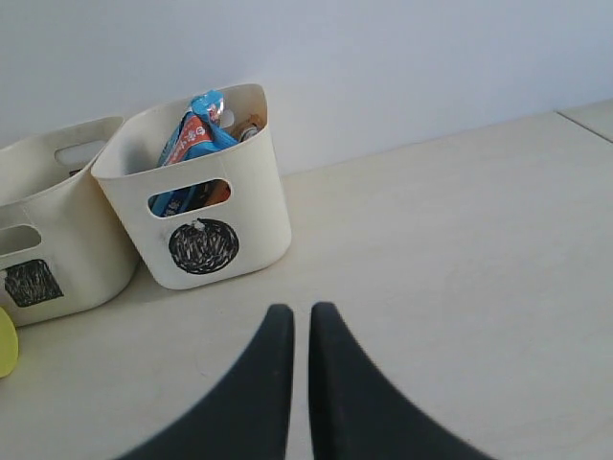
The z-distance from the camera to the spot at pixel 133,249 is 55 centimetres.
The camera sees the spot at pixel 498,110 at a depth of 67 centimetres.
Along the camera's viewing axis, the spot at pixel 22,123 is 64 centimetres out.
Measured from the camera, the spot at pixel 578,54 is 63 centimetres away.
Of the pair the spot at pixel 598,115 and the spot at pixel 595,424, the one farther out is the spot at pixel 598,115.
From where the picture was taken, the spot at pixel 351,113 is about 65 centimetres away.
